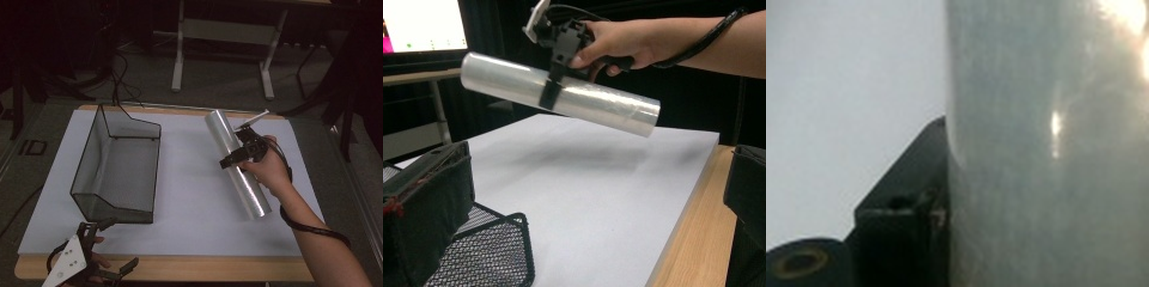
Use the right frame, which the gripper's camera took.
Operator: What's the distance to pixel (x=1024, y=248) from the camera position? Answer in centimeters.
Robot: 6.8
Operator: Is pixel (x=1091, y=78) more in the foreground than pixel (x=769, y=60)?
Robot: yes
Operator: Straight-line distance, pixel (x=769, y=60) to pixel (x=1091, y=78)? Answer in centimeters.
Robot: 23.4
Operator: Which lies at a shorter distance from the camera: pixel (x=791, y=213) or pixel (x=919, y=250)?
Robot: pixel (x=919, y=250)
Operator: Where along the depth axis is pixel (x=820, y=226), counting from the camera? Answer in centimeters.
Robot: 25.8
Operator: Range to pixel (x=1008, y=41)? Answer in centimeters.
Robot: 6.4
